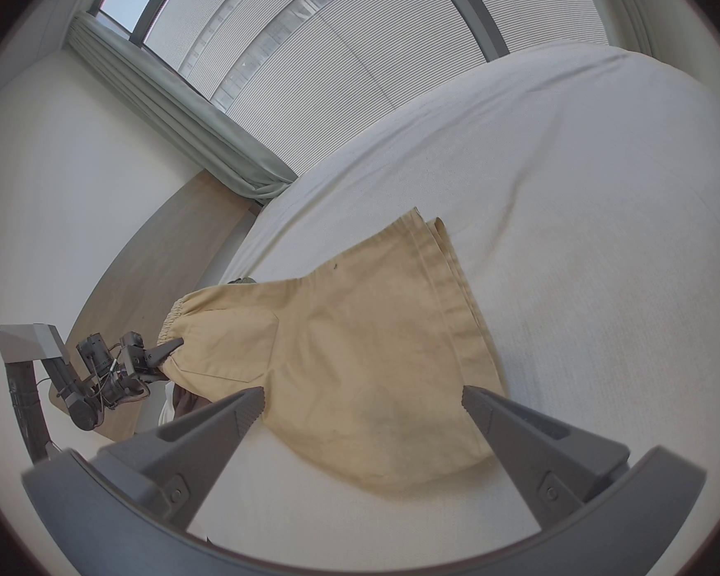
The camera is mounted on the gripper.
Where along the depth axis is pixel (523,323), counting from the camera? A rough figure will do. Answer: Roughly 0.13 meters
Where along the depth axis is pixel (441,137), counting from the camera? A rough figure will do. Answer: Roughly 0.35 meters
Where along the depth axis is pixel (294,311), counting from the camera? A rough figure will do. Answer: Roughly 0.31 meters
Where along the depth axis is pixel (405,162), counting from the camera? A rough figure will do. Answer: Roughly 0.38 meters
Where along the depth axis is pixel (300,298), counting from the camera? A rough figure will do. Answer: Roughly 0.32 meters
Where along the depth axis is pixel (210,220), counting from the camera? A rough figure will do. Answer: Roughly 1.01 meters
